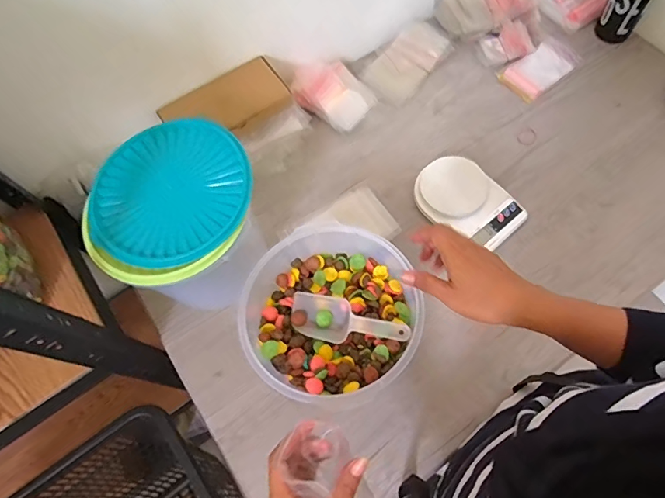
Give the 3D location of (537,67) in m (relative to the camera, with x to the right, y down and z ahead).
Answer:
(0.400, -0.354, 0.823)

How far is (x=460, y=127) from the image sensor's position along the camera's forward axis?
0.811 metres

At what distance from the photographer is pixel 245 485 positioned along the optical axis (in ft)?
2.040

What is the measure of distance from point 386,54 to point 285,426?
69.7 centimetres

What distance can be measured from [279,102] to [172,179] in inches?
9.85

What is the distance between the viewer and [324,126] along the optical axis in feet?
2.714

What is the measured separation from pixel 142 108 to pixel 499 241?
61.3 cm

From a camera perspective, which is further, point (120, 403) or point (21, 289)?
point (120, 403)

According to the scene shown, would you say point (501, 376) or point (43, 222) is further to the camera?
point (43, 222)

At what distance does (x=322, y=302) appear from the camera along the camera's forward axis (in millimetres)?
567

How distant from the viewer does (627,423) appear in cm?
23.1

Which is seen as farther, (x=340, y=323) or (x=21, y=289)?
(x=21, y=289)

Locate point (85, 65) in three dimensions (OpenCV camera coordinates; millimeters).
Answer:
(-346, -259, 650)

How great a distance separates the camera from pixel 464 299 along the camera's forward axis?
42.1 cm

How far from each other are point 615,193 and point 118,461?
3.346 feet

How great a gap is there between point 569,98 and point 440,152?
26.8 cm

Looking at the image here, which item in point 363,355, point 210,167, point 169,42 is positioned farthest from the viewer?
point 169,42

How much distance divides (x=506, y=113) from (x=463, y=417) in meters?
0.556

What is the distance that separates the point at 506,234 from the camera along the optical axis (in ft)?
2.295

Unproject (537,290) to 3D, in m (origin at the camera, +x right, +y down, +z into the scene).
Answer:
(0.200, 0.041, 0.411)

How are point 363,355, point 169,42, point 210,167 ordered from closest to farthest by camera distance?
point 363,355, point 210,167, point 169,42

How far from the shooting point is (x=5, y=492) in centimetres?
93.3

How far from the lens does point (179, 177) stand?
1.950 ft
